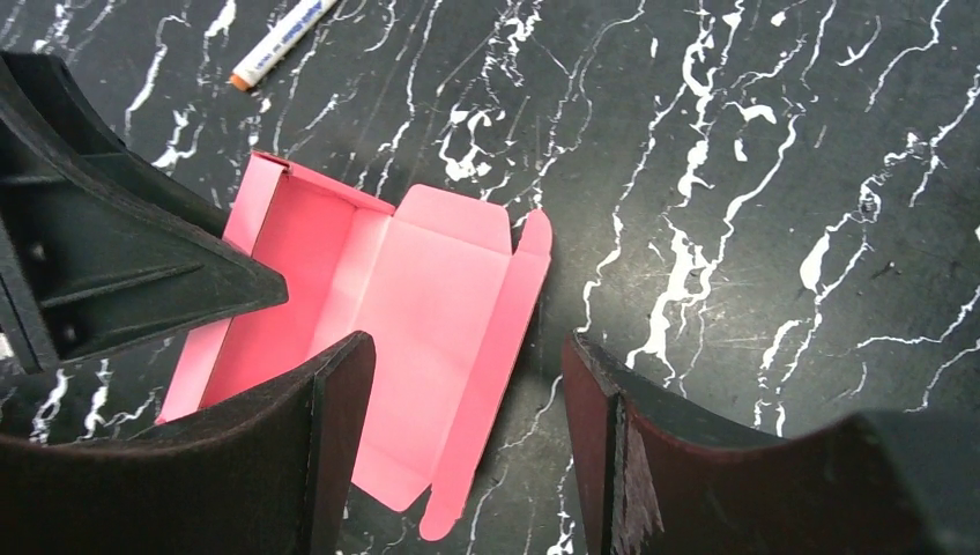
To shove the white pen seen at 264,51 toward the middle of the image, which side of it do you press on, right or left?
left
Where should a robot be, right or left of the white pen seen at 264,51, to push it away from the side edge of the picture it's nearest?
left
